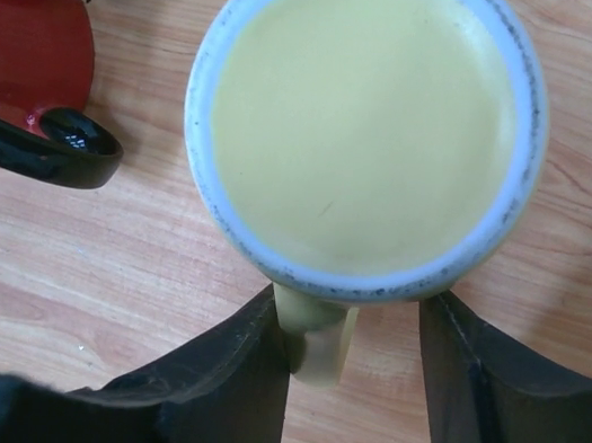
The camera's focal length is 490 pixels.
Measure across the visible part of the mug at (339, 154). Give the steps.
Real size: about 7.2 cm
Edges: (214, 220), (534, 53)
Apparent size = sqrt((534 - 214)^2 + (220 - 53)^2) = 361 px
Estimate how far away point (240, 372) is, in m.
0.082
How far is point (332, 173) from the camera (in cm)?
9.7
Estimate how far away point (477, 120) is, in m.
0.095
